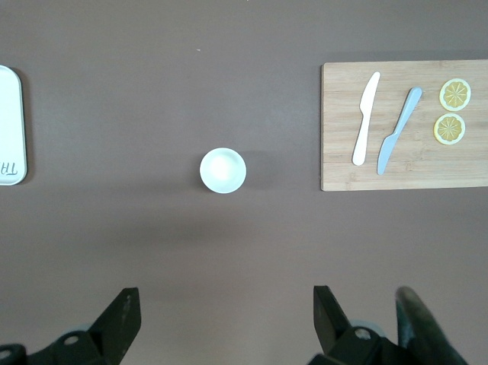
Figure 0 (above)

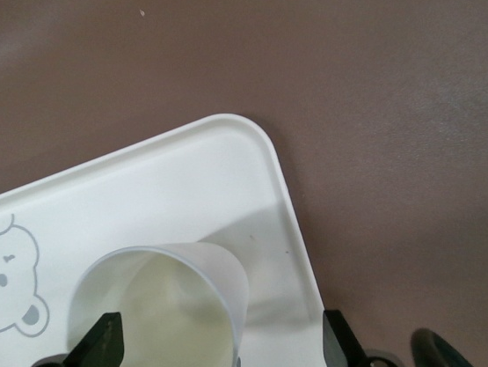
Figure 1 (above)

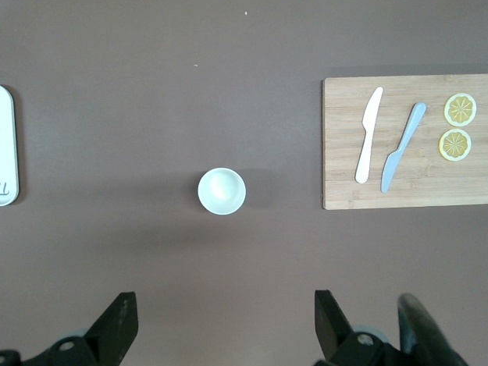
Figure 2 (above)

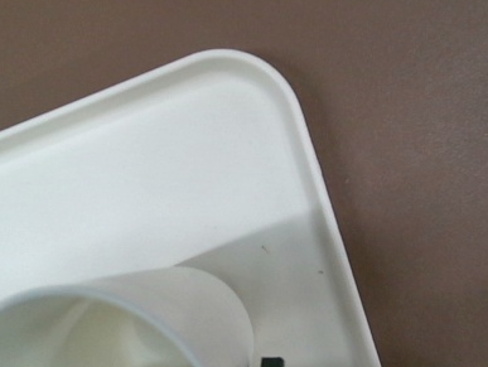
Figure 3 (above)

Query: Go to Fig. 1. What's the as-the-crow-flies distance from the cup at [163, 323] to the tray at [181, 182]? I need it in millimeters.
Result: ~88 mm
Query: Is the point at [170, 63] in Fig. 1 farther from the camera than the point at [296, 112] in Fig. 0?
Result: no
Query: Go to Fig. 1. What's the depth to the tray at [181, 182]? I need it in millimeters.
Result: ~225 mm
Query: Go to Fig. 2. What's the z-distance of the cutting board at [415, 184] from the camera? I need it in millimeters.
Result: ~558 mm
